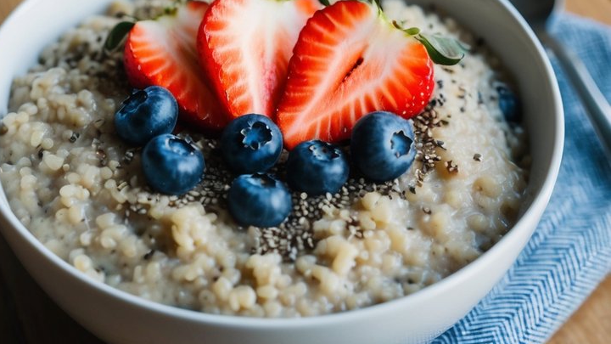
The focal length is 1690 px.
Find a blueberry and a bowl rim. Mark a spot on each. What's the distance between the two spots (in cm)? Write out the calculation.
Blueberry: at (382, 146), depth ≈ 41.5 cm
Bowl rim: at (269, 321), depth ≈ 38.6 cm
Difference in the image plane ≈ 4.6 cm
Depth difference = 41.5 - 38.6 = 2.9 cm
Straight-line distance = √(difference in the image plane² + depth difference²) = √(4.6² + 2.9²) = 5.4 cm
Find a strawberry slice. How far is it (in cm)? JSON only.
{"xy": [357, 66], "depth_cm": 43.3}
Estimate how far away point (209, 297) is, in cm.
39.9
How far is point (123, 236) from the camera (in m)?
0.411
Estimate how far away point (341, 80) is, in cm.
43.2
